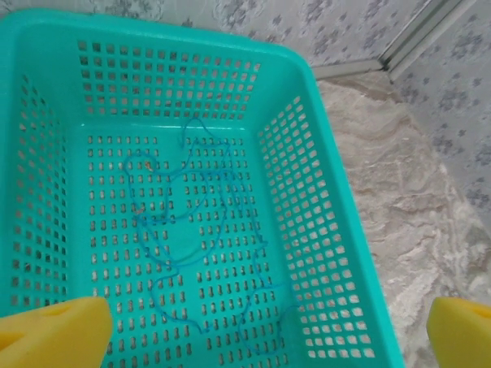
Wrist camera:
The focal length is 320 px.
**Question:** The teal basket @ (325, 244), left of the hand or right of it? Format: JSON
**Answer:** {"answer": "right"}

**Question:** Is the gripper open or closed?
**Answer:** The gripper is open.

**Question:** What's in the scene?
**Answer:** A teal plastic basket with slotted sides and base sits on a pale, marbled surface, and a thin blue cord or strand lies in loops inside it. Behind it is a wall with a grey floral pattern. Yellow gripper fingertips show at the lower left and right edges.

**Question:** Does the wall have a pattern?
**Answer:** Yes, it has a floral pattern.

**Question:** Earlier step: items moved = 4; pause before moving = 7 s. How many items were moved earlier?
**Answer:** 4 items

